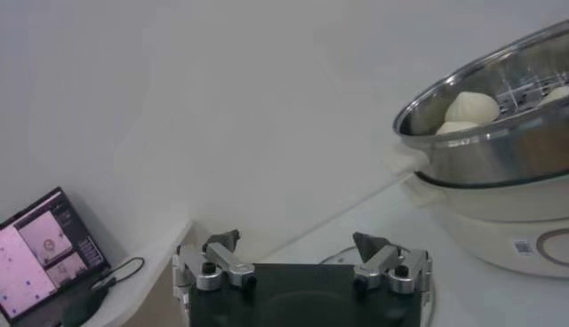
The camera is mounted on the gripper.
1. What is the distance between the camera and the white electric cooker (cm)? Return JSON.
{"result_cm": 31.2}
